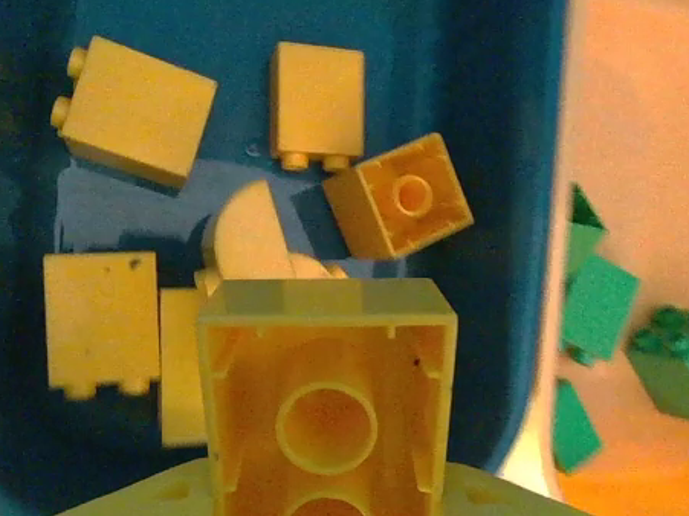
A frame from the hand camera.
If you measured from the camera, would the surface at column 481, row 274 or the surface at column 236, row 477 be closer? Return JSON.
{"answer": "surface at column 236, row 477"}

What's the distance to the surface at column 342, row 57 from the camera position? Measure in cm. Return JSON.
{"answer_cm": 21.5}

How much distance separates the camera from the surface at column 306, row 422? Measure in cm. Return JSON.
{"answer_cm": 8.8}

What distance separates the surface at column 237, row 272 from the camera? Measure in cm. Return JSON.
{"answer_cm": 15.4}

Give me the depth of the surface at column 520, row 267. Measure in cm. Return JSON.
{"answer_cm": 18.7}

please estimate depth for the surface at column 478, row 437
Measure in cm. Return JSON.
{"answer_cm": 18.6}

